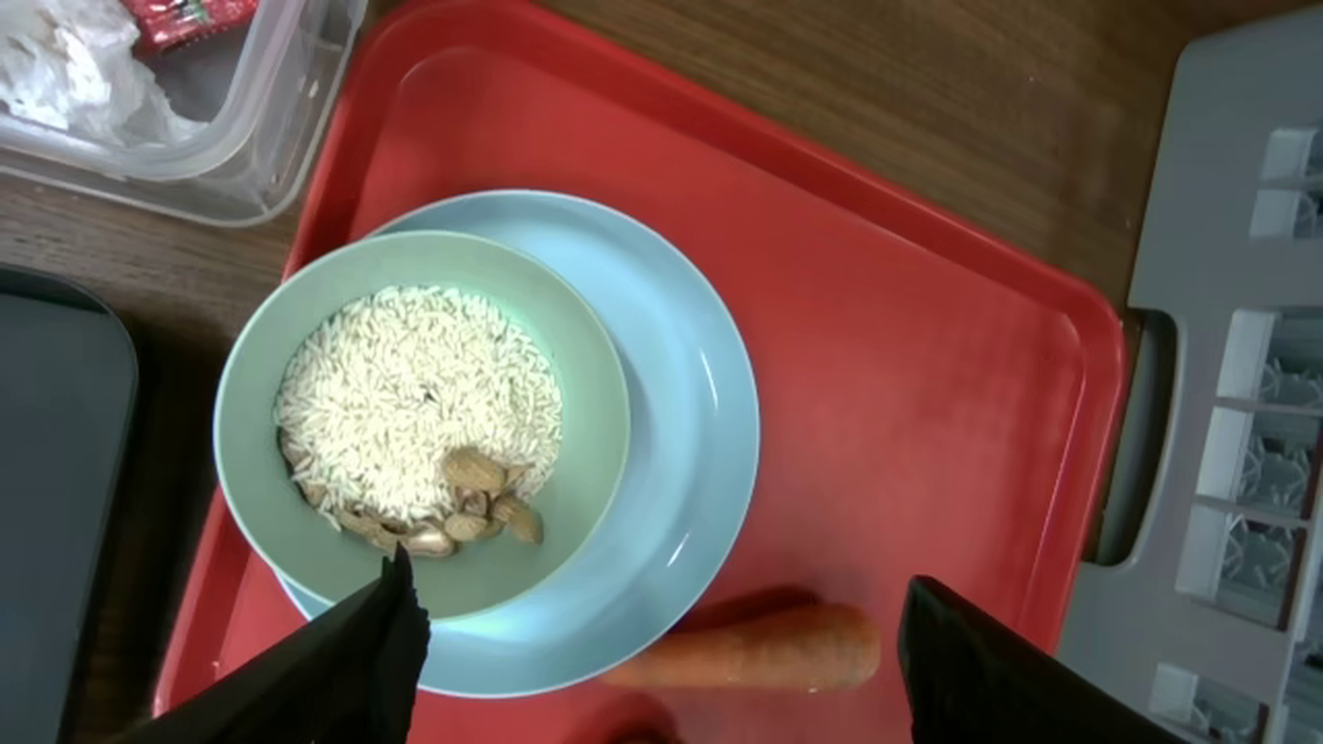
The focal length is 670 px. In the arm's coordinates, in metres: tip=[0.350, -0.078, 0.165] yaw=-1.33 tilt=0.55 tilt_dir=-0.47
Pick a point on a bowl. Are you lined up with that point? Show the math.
Bowl: at (323, 559)
Spot straight below the gripper: (499, 447)
Gap right in the picture ≈ -0.056 m
Gap up in the picture ≈ -0.030 m
Picture right, in the arm's axes = (cos(yaw), sin(yaw)) = (cos(-1.33), sin(-1.33)) = (0.238, -0.971)
Picture up, in the arm's axes = (-sin(yaw), cos(yaw)) = (0.971, 0.238)
Move = gap right * picture right + gap up * picture up = -0.056 * (0.238, -0.971) + (-0.030) * (0.971, 0.238) = (-0.042, 0.047) m
New position = tip + move = (0.350, -0.078) + (-0.042, 0.047) = (0.308, -0.031) m
Distance to move = sqrt((-0.042)^2 + 0.047^2) = 0.063 m
Lined up (within 0.02 m)? 0.063 >= 0.02, so no
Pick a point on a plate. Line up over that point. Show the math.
Plate: at (511, 652)
Spot straight below the gripper: (499, 447)
Gap right in the picture ≈ 0.006 m
Gap up in the picture ≈ -0.082 m
Picture right, in the arm's axes = (cos(yaw), sin(yaw)) = (cos(-1.33), sin(-1.33)) = (0.238, -0.971)
Picture up, in the arm's axes = (-sin(yaw), cos(yaw)) = (0.971, 0.238)
Move = gap right * picture right + gap up * picture up = 0.006 * (0.238, -0.971) + (-0.082) * (0.971, 0.238) = (-0.078, -0.025) m
New position = tip + move = (0.350, -0.078) + (-0.078, -0.025) = (0.272, -0.103) m
Distance to move = sqrt((-0.078)^2 + (-0.025)^2) = 0.082 m
Already lined up (within 0.02 m)? 0.082 >= 0.02, so no
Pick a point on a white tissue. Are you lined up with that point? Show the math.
White tissue: at (75, 83)
Spot straight below the gripper: (499, 447)
Gap right in the picture ≈ -0.116 m
Gap up in the picture ≈ 0.108 m
Picture right, in the arm's axes = (cos(yaw), sin(yaw)) = (cos(-1.33), sin(-1.33)) = (0.238, -0.971)
Picture up, in the arm's axes = (-sin(yaw), cos(yaw)) = (0.971, 0.238)
Move = gap right * picture right + gap up * picture up = -0.116 * (0.238, -0.971) + 0.108 * (0.971, 0.238) = (0.077, 0.138) m
New position = tip + move = (0.350, -0.078) + (0.077, 0.138) = (0.427, 0.060) m
Distance to move = sqrt(0.077^2 + 0.138^2) = 0.158 m
Lined up (within 0.02 m)? 0.158 >= 0.02, so no
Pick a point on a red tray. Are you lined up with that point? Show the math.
Red tray: at (935, 348)
Spot straight below the gripper: (499, 447)
Gap right in the picture ≈ 0.218 m
Gap up in the picture ≈ 0.036 m
Picture right, in the arm's axes = (cos(yaw), sin(yaw)) = (cos(-1.33), sin(-1.33)) = (0.238, -0.971)
Picture up, in the arm's axes = (-sin(yaw), cos(yaw)) = (0.971, 0.238)
Move = gap right * picture right + gap up * picture up = 0.218 * (0.238, -0.971) + 0.036 * (0.971, 0.238) = (0.087, -0.203) m
New position = tip + move = (0.350, -0.078) + (0.087, -0.203) = (0.437, -0.281) m
Distance to move = sqrt(0.087^2 + (-0.203)^2) = 0.221 m
Lined up (within 0.02 m)? 0.221 >= 0.02, so no
